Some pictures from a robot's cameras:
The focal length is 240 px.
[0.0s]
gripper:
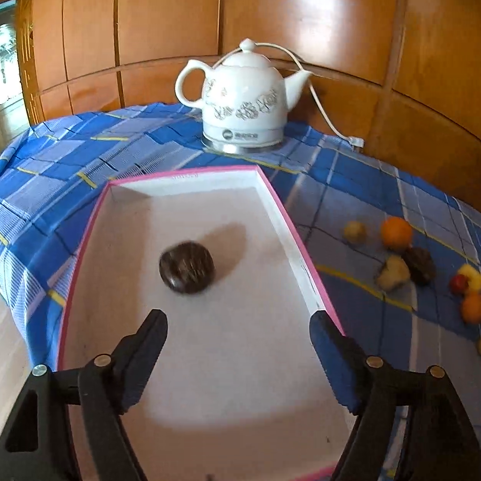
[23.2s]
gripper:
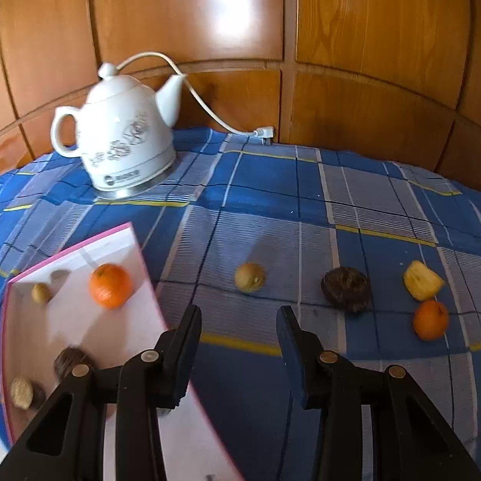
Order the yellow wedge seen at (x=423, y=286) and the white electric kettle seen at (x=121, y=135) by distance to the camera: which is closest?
the yellow wedge
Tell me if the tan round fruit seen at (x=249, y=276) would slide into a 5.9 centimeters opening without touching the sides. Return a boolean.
true
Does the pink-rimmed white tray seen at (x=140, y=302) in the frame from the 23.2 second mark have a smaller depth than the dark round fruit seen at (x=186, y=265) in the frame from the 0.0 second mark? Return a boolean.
false
